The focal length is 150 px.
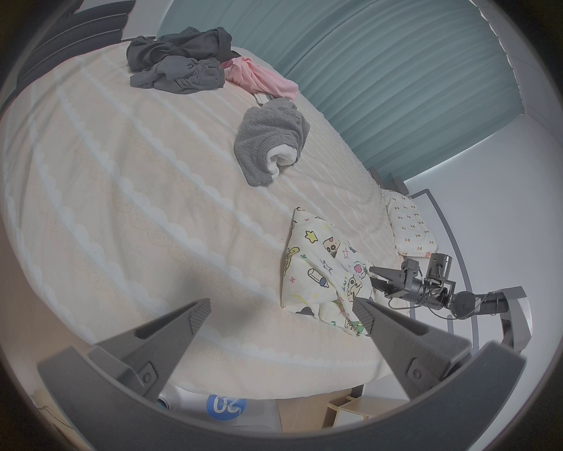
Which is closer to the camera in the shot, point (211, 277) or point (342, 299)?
point (211, 277)

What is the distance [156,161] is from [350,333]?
1.506 ft

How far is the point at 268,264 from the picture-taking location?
218 mm

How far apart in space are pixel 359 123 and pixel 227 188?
5.113 ft

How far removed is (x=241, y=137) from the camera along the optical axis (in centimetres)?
24.7

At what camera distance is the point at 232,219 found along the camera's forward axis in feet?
0.684

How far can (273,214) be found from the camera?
0.868 feet

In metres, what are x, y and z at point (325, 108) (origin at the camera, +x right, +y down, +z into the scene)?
(0.412, -1.077, 1.163)

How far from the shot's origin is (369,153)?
4.501 feet

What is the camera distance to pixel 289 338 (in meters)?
0.190

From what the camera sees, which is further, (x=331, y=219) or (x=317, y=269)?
(x=331, y=219)

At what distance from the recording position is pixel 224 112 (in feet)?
0.931

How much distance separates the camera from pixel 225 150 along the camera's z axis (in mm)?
245

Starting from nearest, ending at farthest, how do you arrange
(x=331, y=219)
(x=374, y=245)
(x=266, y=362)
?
(x=266, y=362), (x=331, y=219), (x=374, y=245)

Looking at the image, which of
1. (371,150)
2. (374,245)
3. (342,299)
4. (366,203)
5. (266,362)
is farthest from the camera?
(371,150)

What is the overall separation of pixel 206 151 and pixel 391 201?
137.6cm

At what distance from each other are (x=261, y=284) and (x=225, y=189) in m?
0.148

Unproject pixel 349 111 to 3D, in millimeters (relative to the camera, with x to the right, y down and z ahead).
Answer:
(635, -1045, 1118)

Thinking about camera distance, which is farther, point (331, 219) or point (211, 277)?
point (331, 219)

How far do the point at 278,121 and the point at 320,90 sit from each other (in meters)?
1.334

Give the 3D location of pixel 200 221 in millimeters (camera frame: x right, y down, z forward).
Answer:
(-100, -5, 176)

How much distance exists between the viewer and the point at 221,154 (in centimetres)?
23.8

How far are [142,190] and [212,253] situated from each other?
114mm
